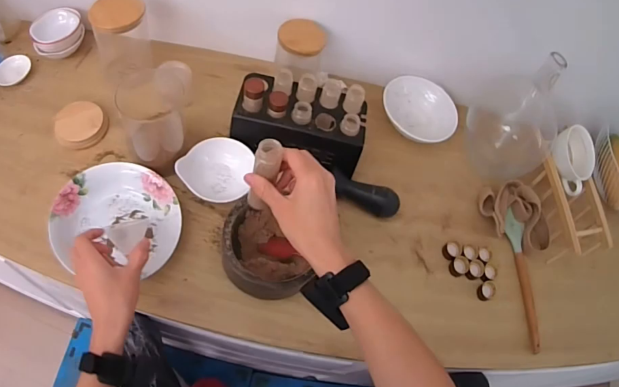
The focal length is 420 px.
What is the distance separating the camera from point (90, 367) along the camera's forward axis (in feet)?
1.18

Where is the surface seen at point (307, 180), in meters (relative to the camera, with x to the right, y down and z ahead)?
(-0.002, -0.013, 0.423)

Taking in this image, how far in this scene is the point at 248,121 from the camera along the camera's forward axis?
633mm

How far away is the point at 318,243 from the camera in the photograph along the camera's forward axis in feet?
1.37

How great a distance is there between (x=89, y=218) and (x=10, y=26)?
534 millimetres

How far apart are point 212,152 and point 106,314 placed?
1.061 feet

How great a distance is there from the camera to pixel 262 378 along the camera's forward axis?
3.527 feet

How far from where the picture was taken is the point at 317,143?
639mm

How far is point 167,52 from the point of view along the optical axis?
0.76 meters

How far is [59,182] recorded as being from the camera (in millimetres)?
596

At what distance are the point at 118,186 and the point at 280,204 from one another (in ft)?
0.99

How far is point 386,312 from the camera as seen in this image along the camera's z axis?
389mm

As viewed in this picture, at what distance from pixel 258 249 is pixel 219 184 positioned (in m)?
0.15

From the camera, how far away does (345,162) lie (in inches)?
26.04

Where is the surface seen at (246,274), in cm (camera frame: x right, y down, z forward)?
(-7.4, 9.9, 50.2)

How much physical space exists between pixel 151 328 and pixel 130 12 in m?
0.53

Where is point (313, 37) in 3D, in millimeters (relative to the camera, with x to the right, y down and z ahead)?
(13, -258, 671)

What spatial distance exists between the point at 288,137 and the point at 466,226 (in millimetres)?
343
